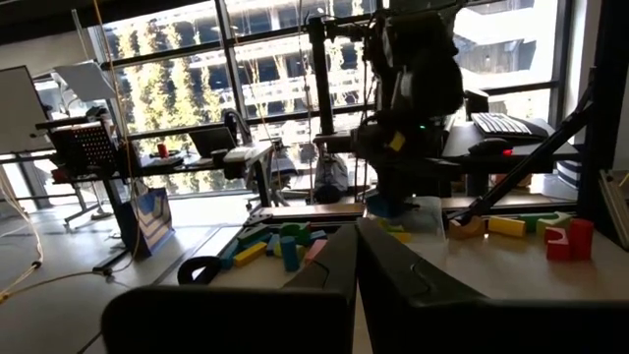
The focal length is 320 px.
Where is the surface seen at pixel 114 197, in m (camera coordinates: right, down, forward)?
(-1.659, 0.139, 2.581)

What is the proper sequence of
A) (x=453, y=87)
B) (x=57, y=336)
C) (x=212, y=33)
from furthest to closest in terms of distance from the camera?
1. (x=212, y=33)
2. (x=57, y=336)
3. (x=453, y=87)

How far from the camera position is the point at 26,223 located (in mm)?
3711

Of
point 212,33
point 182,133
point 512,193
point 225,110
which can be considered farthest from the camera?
point 182,133

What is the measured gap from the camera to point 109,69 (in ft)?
11.078

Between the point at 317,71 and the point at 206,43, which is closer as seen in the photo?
the point at 317,71

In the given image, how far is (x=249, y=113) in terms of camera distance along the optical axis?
11.226ft

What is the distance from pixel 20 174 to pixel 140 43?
2.134 m

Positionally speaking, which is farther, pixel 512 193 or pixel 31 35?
pixel 31 35

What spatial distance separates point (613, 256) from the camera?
0.510 m

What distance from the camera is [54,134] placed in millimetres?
2163

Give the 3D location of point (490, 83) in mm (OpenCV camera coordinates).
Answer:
(1718, -961, 3128)

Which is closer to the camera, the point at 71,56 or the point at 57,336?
the point at 57,336

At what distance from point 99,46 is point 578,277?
4.240 metres

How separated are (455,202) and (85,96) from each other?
365.7 cm

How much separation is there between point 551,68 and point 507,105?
1.576ft

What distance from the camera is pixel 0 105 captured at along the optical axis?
3.282 m

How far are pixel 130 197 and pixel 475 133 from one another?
8.618 feet

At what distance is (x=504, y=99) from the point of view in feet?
10.314

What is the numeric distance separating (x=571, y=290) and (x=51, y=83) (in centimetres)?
451.6

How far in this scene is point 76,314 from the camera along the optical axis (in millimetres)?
1989

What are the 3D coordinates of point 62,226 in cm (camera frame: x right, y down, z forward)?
(-287.0, 52.3, 354.2)

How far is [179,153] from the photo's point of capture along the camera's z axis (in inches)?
96.90
